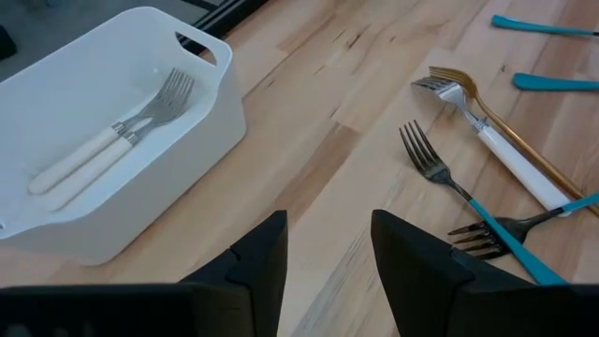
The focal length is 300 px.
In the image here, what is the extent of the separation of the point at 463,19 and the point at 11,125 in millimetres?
458

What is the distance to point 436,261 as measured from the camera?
6.7cm

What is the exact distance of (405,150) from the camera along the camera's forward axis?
0.860 ft

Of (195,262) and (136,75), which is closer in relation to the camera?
(195,262)

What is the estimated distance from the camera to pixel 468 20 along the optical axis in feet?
1.142

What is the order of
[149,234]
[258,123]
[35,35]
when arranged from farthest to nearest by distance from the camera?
[35,35] > [258,123] > [149,234]

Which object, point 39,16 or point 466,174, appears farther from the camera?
point 39,16

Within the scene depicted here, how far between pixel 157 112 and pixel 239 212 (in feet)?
0.476

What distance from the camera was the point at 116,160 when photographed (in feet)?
0.913

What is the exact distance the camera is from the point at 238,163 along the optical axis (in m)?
0.271

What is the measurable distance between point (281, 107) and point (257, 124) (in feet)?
0.098

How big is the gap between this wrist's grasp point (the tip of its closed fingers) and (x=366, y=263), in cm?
12.0

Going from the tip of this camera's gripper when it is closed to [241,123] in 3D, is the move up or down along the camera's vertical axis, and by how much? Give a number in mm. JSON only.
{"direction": "up", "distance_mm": 62}

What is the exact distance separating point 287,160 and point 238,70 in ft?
0.451

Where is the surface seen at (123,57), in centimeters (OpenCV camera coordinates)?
(-16.9, -10.7, 28.3)

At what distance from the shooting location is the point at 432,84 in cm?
28.1

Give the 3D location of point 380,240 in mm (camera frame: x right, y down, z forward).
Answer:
(25, 22, 97)

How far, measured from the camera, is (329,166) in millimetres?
260

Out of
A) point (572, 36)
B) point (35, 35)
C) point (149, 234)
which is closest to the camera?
point (149, 234)

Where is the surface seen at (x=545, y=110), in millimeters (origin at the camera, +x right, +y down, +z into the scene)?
(218, -54, 270)

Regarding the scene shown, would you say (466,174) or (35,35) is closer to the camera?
(466,174)

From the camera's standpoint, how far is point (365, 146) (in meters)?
0.268

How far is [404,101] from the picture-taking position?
0.291m

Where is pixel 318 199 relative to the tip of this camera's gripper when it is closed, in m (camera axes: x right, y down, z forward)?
(0.003, 0.004, 0.135)

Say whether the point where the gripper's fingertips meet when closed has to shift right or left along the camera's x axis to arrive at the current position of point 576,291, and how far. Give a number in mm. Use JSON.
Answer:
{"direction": "right", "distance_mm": 22}

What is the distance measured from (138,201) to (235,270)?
0.612ft

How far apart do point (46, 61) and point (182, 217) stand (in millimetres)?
165
